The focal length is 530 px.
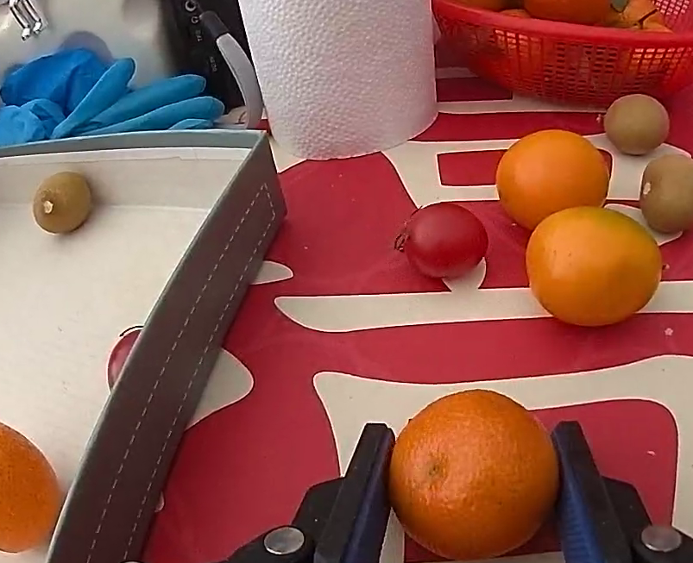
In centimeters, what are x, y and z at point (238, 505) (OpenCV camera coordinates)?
(-3.0, 5.6, 12.6)

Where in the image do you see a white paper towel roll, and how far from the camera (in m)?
(334,21), 0.174 m

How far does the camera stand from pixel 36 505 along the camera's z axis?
4.37 inches

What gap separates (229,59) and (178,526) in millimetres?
178

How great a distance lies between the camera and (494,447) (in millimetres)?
93

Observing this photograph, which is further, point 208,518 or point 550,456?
point 208,518

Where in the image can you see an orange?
[475,474]

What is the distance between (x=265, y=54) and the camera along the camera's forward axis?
0.193m

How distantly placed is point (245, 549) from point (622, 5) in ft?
0.887

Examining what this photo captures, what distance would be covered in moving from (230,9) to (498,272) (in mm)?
180

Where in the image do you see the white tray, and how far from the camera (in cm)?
[52, 315], 18.3 cm

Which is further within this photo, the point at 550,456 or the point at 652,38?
the point at 652,38

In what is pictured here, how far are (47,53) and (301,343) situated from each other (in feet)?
0.745

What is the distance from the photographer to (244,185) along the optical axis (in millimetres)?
160

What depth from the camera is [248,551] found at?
0.256ft

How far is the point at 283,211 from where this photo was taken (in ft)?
0.620

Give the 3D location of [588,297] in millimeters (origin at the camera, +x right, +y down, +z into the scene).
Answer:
(60, 4, 123)

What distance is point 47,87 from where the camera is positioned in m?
0.238

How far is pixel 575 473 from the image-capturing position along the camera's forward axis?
0.291 ft

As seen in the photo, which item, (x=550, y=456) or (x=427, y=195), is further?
(x=427, y=195)
